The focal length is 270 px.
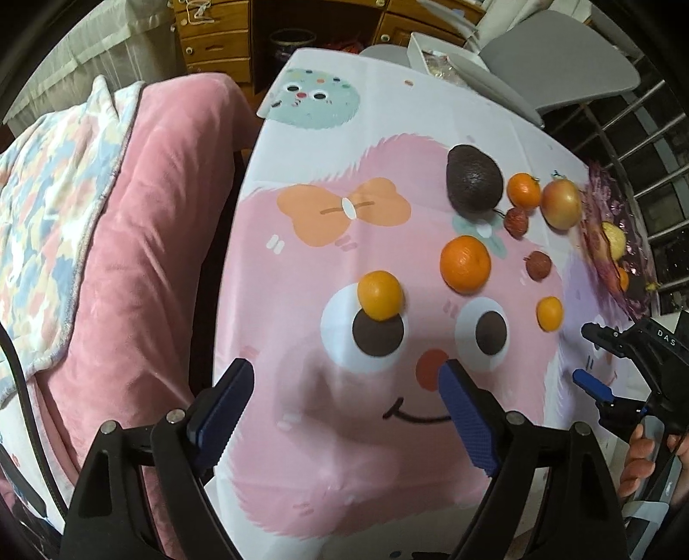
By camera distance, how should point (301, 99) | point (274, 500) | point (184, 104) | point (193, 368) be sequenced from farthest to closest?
point (193, 368), point (184, 104), point (301, 99), point (274, 500)

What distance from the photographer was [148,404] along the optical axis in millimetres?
299

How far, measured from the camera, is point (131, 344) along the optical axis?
11.36 inches

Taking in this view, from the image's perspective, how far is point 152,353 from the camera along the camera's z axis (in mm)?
322

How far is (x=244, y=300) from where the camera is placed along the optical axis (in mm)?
187

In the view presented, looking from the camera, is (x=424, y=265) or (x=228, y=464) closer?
(x=228, y=464)

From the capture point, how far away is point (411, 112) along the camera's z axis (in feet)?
0.834

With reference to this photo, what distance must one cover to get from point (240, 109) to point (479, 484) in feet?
2.495

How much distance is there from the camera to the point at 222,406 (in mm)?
78

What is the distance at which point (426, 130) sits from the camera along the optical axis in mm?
252

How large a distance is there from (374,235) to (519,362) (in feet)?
0.629

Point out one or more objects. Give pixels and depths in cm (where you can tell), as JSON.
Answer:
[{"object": "wooden desk", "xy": [215, 38]}, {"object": "apple", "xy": [561, 204], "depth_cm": 22.1}, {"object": "pink cushioned seat", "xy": [142, 241], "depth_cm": 30.9}, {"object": "patterned blanket", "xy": [43, 206]}, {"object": "purple glass plate", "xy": [603, 241]}, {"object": "cartoon tablecloth", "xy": [327, 452], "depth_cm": 17.6}]

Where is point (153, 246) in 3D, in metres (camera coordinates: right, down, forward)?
(-0.288, -0.070, 0.324)

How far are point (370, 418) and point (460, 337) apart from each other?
0.335 feet

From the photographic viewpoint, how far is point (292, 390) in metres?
0.181

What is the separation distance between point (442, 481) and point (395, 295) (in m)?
0.179

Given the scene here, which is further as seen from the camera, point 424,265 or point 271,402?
point 424,265

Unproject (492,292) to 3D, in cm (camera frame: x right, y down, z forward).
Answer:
(14.3, 0.0, 22.5)
